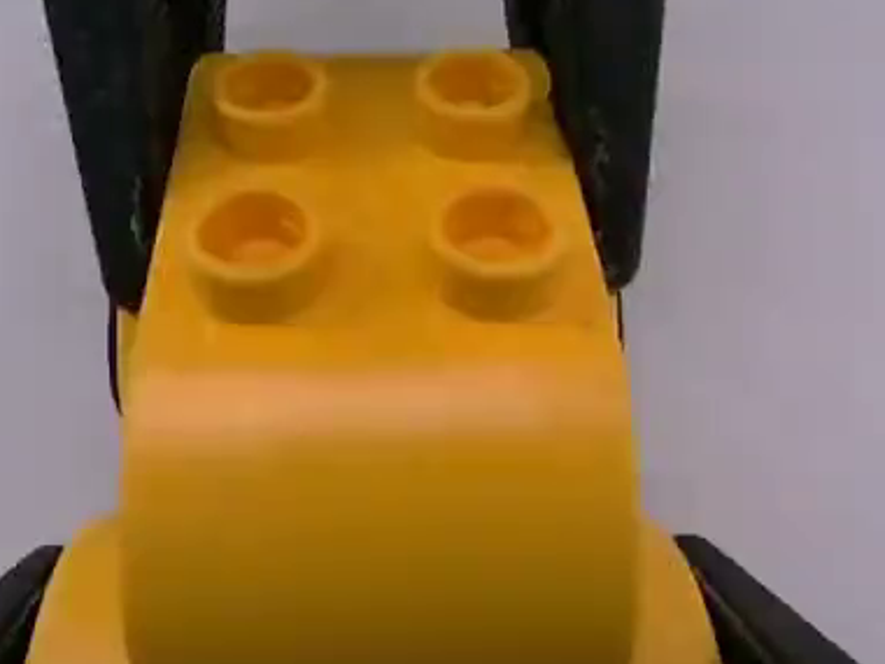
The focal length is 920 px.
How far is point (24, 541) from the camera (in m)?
0.11
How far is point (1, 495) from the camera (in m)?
0.12
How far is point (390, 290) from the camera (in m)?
0.07
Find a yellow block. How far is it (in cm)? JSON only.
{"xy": [383, 516], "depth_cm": 5.9}
